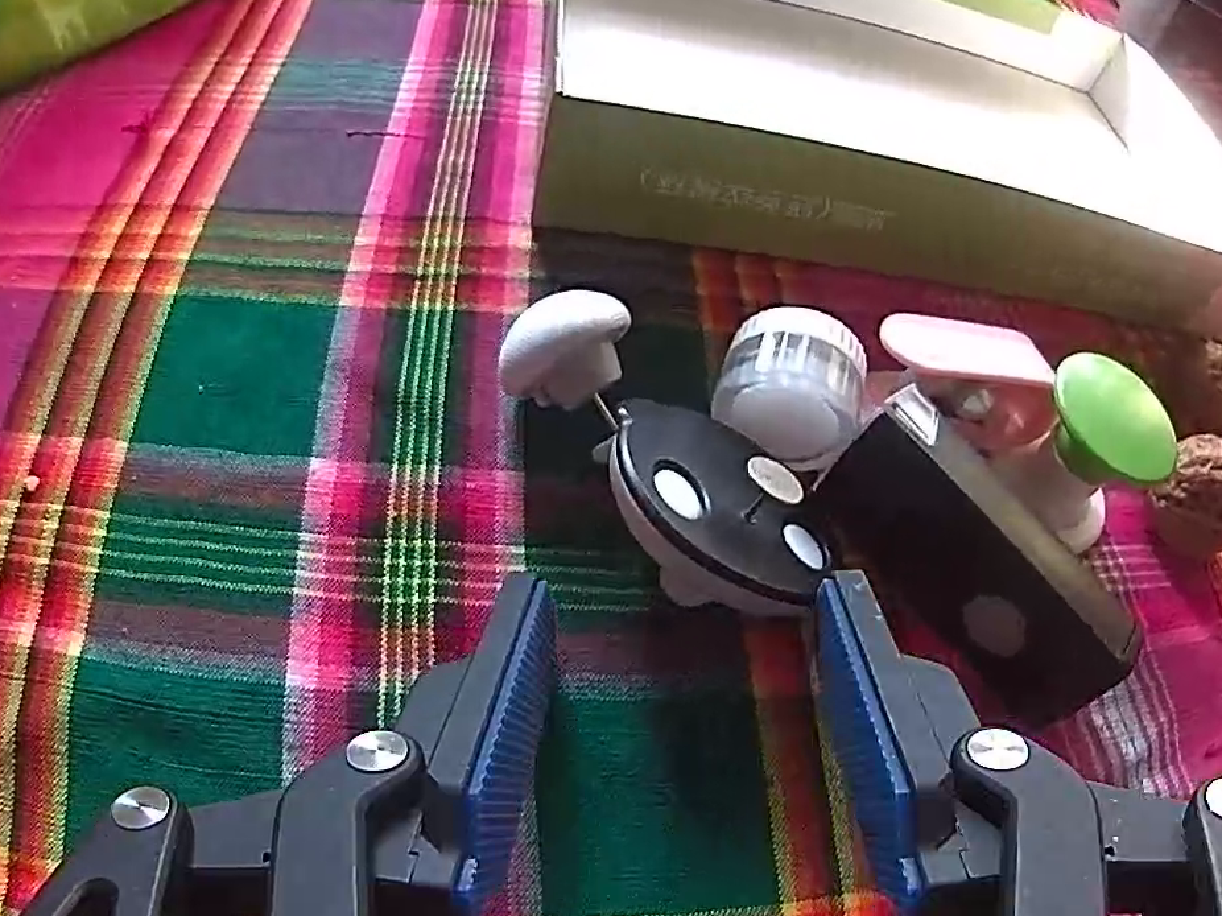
* **the green-capped knob seen at (x=1114, y=423) ↔ the white mushroom-shaped knob seen at (x=556, y=351) distance:** 11.1 centimetres
* **width of the white mushroom-shaped knob seen at (x=556, y=351):** 2.0 centimetres
* **sensor-to-green-capped knob seen at (x=1114, y=423) distance:** 15.0 centimetres
